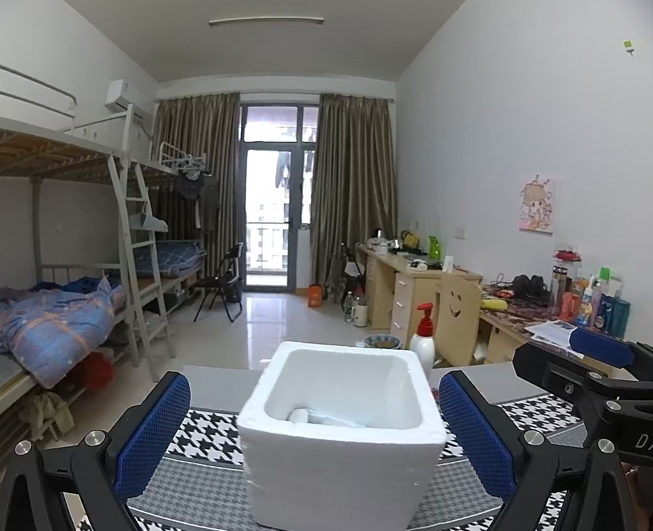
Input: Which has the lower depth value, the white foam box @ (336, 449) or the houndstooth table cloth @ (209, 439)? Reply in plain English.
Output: In the depth comparison of the white foam box @ (336, 449) and the houndstooth table cloth @ (209, 439), the closer one is the white foam box.
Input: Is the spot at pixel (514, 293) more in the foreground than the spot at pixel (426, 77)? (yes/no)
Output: yes
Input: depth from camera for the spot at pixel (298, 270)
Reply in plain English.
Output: The range from the camera to the spot at pixel (298, 270) is 13.4 feet.
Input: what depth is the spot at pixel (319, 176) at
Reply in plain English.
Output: From the viewpoint of this photo, the spot at pixel (319, 176) is 12.3 feet away.
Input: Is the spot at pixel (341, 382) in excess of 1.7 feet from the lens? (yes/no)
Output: no
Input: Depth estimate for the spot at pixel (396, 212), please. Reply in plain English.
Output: In this image, the depth of the spot at pixel (396, 212) is roughly 12.9 feet.
